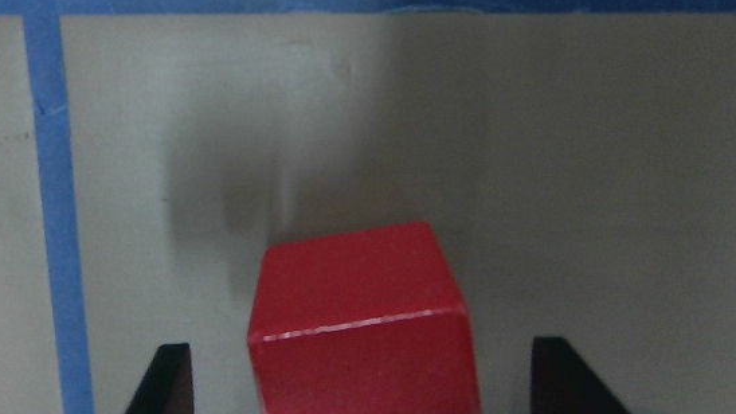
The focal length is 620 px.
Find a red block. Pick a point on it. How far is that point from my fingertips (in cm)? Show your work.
Where the fingertips would meet: pixel (357, 359), depth ≈ 16.0 cm
Red block: pixel (361, 348), depth ≈ 13.5 cm
Ahead = object depth - fingertip depth = 13.5 - 16.0 = -2.5 cm
Right of the fingertips ≈ -0.1 cm
Down from the fingertips ≈ -1.2 cm
Total distance = sqrt(ahead^2 + right^2 + down^2) = sqrt((-2.5)^2 + (-0.1)^2 + (-1.2)^2) = 2.8 cm
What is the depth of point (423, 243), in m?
0.163
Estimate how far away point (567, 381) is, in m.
0.122
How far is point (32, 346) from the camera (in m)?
0.194
